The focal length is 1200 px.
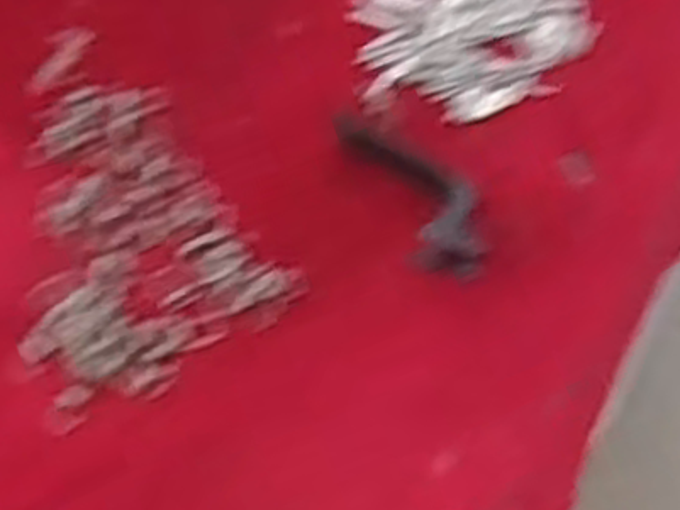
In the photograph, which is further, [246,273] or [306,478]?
[246,273]

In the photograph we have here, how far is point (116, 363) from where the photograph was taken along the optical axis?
0.436 metres

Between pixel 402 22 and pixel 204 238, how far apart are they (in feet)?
0.463

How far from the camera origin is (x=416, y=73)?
0.515 m

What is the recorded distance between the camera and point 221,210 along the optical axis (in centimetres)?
47.1

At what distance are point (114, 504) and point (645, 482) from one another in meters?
0.811

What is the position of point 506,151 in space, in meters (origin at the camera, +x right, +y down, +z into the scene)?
(0.068, -0.042, 0.492)

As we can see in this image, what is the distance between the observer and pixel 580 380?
45.0 cm

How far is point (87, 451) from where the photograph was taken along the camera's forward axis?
0.425 m

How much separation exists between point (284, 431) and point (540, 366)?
0.316 ft

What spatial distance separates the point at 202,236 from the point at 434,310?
0.311 feet

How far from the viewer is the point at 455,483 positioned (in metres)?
0.418

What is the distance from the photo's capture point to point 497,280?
0.450 m

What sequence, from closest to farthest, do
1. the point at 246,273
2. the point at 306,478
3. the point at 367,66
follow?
1. the point at 306,478
2. the point at 246,273
3. the point at 367,66

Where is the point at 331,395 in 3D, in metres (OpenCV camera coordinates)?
(-0.003, 0.050, 0.429)

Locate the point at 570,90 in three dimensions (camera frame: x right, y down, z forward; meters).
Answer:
(0.099, -0.070, 0.512)

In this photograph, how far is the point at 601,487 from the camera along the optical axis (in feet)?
3.648

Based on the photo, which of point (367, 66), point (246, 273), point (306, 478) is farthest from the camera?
point (367, 66)

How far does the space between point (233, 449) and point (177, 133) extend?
0.467 feet

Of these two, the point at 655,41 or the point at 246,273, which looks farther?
the point at 655,41

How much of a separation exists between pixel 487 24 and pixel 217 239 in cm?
16.0

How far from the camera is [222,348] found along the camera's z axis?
0.442 meters

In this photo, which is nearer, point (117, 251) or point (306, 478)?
point (306, 478)
